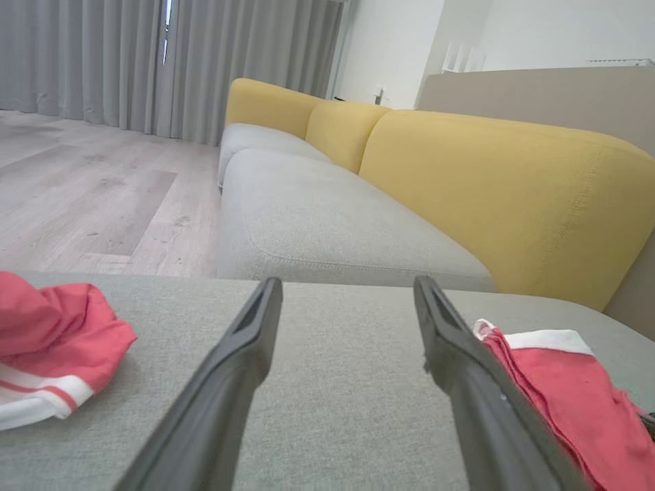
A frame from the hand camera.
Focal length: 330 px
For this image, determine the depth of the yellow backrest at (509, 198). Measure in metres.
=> 0.768 metres.
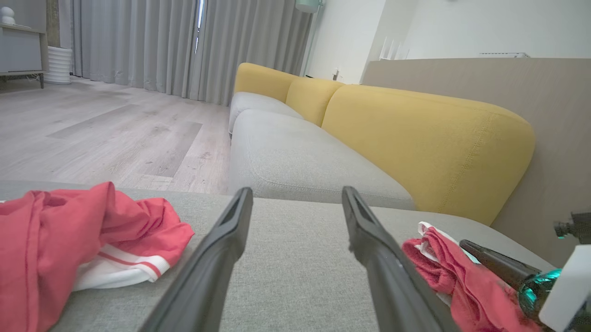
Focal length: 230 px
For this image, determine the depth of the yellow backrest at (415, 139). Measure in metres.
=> 0.825 metres.
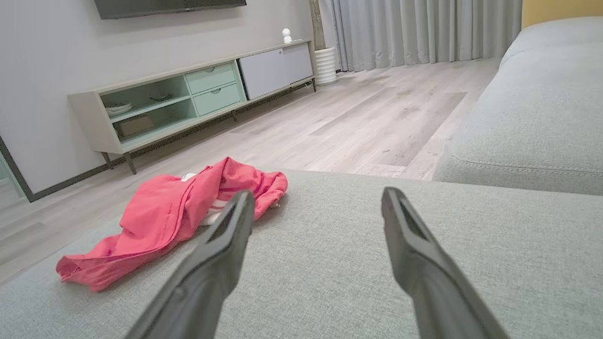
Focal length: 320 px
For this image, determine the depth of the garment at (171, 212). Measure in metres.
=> 0.383 metres.
